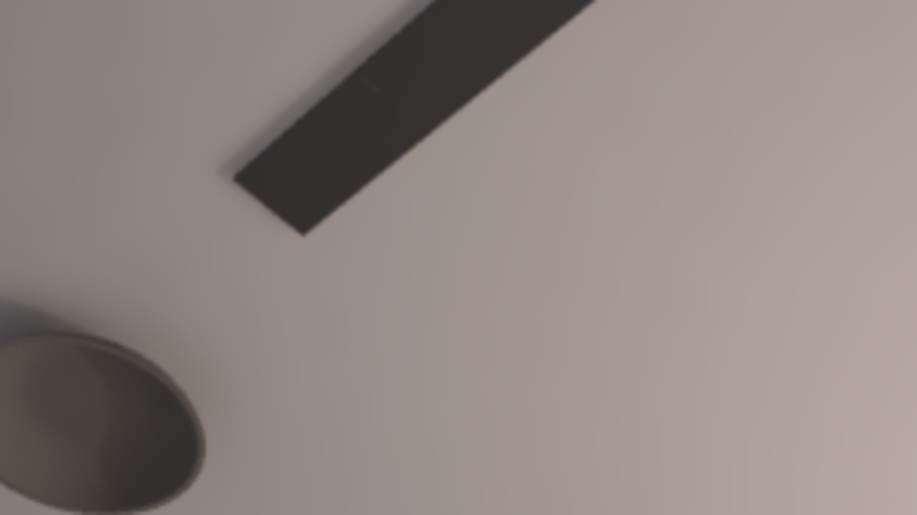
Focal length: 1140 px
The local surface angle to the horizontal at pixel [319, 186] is 0°.
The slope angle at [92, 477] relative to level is 43°.
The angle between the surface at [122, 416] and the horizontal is 0°.
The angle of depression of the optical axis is 53°.
